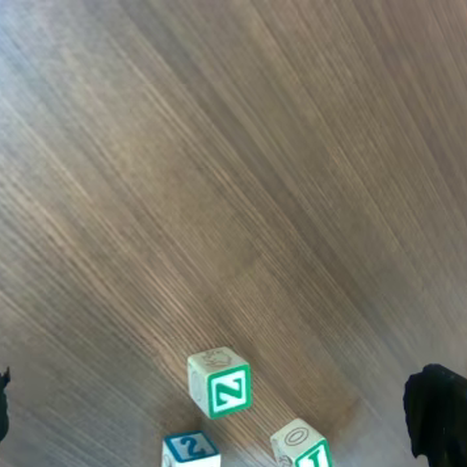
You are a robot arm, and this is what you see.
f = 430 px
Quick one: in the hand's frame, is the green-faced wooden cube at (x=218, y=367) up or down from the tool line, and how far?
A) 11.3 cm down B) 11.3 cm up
A)

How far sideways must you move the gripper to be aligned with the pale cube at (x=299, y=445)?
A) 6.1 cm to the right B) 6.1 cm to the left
A)

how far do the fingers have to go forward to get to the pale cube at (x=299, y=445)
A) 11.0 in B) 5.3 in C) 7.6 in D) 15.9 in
B)

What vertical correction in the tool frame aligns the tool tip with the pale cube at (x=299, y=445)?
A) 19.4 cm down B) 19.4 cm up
A)

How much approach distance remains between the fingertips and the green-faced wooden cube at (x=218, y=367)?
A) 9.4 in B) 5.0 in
B)

